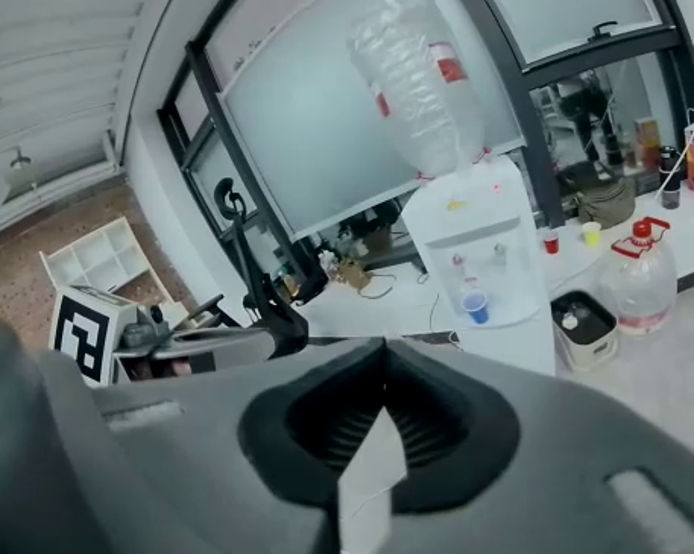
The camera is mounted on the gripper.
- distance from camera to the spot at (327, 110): 105.4 cm
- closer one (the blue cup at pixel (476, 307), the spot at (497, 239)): the spot at (497, 239)
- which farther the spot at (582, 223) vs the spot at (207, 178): the spot at (207, 178)
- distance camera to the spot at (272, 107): 119.2 cm
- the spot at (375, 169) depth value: 115.0 cm
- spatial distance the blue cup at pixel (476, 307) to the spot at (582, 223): 72.4 cm
